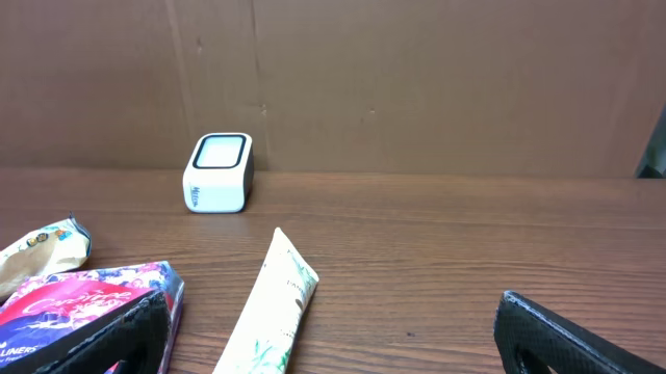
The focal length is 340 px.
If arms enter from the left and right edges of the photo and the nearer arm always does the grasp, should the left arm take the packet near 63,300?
Yes
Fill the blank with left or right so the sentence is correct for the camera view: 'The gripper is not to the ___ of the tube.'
Left
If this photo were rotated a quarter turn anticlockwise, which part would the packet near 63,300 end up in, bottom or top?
Bottom
